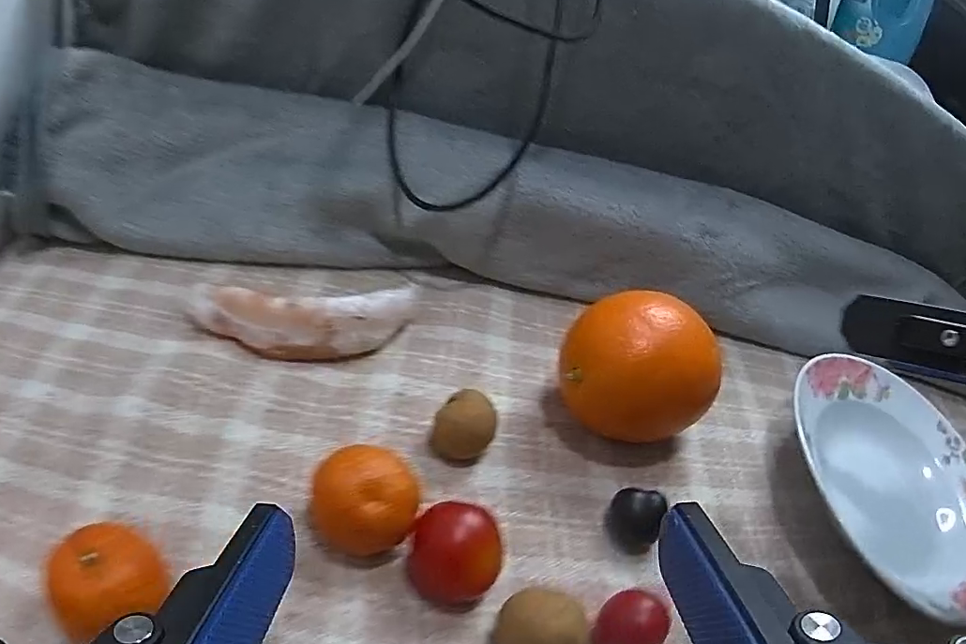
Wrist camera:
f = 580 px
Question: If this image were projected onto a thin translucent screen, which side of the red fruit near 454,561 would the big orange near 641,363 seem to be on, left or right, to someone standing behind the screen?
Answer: left

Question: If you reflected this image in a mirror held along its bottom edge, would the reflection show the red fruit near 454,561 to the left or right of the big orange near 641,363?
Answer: left

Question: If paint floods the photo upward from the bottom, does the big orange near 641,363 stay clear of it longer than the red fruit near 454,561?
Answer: yes

